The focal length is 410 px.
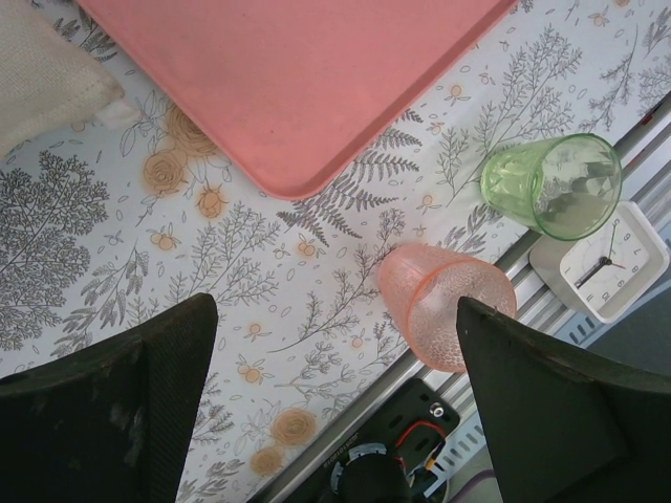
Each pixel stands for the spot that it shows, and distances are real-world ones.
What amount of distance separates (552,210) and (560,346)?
0.27 metres

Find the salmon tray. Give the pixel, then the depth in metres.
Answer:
(304, 73), 0.296 metres

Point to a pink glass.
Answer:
(446,309)

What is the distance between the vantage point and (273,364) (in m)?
0.35

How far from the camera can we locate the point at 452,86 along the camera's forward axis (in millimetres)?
323

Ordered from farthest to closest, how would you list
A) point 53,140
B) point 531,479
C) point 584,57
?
1. point 584,57
2. point 53,140
3. point 531,479

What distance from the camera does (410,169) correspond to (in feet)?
1.09

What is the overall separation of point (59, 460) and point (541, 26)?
1.311 feet

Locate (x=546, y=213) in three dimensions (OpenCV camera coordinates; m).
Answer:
(0.172, -0.031, 0.326)

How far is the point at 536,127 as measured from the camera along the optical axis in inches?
13.62

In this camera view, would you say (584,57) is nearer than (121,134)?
No

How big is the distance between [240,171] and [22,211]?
153 millimetres

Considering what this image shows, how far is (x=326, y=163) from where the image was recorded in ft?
1.03

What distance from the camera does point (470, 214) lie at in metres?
0.35

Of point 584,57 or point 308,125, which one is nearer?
point 308,125

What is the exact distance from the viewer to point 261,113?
297 millimetres

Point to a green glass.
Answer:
(550, 183)

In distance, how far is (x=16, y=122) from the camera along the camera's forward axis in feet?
0.67

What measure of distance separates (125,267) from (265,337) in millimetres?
122

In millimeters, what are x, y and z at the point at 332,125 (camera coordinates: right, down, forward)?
(1, -96, 309)
